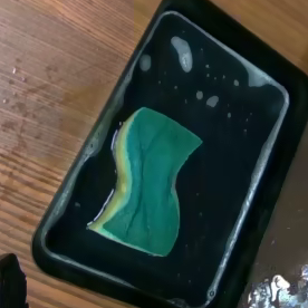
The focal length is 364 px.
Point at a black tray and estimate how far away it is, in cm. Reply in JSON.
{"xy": [287, 144], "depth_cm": 39.7}
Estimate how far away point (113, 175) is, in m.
0.322
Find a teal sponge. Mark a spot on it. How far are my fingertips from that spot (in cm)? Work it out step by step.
Where the fingertips would meet: at (202, 272), depth ≈ 9.5 cm
Teal sponge: at (146, 180), depth ≈ 32.9 cm
Forward = object depth - fingertip depth = 32.9 - 9.5 = 23.4 cm
Right of the fingertips ≈ -5.3 cm
Down from the fingertips ≈ -0.2 cm
Distance = sqrt(forward^2 + right^2 + down^2) = sqrt(23.4^2 + (-5.3)^2 + (-0.2)^2) = 24.0 cm
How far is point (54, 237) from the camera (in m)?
0.298
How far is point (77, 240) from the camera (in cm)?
30.6
